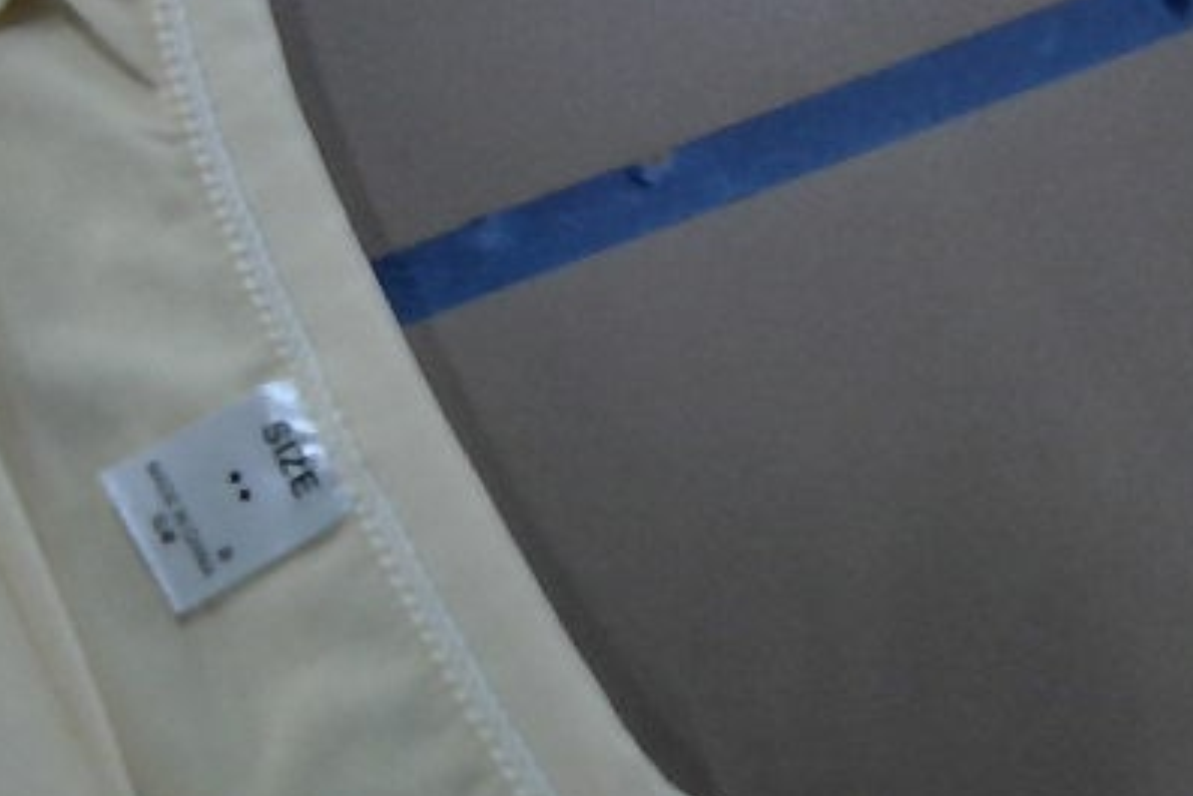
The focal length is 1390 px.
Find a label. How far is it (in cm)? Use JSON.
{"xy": [217, 503], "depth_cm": 17.8}
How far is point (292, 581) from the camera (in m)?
0.176
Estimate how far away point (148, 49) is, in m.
0.193
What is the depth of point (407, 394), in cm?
17.8
